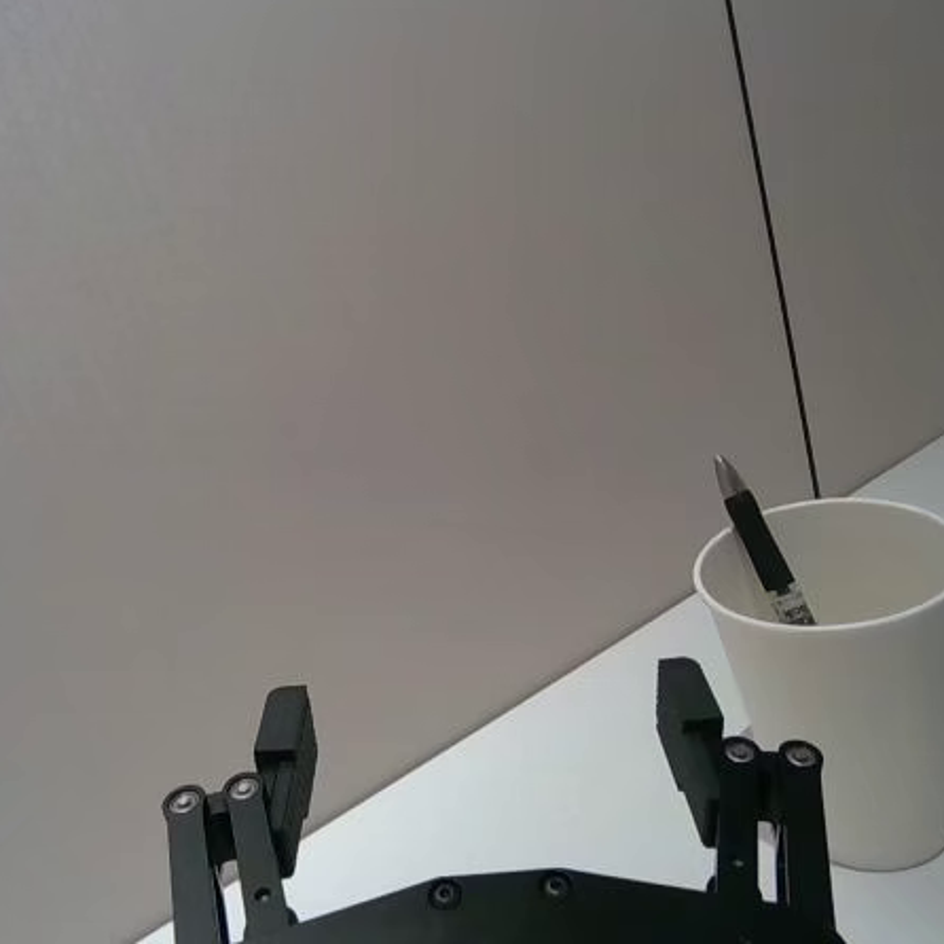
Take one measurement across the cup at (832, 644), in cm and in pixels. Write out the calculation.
Physical span ≈ 13.3 cm
Endpoints: (832, 500), (832, 858)
Apparent span = 858 - 500 = 358 px
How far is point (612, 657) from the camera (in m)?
0.461
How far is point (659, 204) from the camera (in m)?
0.454
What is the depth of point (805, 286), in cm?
51.5
